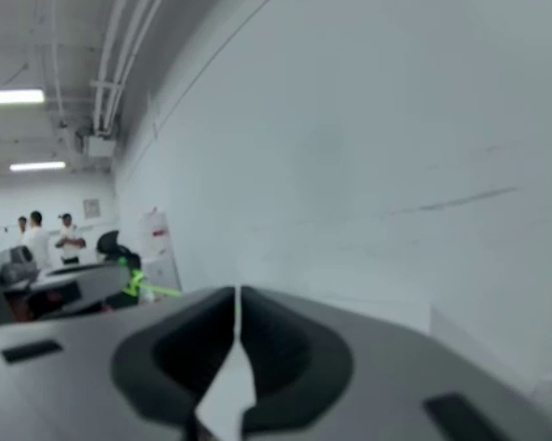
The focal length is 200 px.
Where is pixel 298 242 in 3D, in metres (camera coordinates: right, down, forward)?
(0.092, 0.089, 0.828)

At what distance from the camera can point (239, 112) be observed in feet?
2.913

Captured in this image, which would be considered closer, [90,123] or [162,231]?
[162,231]

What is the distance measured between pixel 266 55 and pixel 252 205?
0.713 metres

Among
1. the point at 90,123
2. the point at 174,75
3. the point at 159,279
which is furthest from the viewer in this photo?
the point at 90,123

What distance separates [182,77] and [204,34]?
400 millimetres

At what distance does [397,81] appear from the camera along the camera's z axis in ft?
1.535

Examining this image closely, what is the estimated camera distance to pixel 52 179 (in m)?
3.292

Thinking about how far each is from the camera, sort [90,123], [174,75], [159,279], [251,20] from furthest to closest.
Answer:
1. [90,123]
2. [159,279]
3. [174,75]
4. [251,20]

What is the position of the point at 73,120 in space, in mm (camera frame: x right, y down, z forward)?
(-3631, -1741, 2115)

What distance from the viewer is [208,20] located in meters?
0.873

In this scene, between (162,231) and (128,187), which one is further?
(128,187)

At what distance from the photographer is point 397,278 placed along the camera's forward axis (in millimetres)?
606

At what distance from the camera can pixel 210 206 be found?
1.201 m

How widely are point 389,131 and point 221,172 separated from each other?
2.800 feet

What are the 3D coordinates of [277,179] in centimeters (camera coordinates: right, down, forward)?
(0.8, -17.4, 83.1)

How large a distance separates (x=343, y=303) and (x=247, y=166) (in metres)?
0.723

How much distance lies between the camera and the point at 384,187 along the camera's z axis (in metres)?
0.583

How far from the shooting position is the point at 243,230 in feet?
3.395

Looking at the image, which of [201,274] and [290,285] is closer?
[290,285]

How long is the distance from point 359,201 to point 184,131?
1.301 m

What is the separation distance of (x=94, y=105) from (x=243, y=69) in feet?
11.445

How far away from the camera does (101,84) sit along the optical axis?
122.1cm
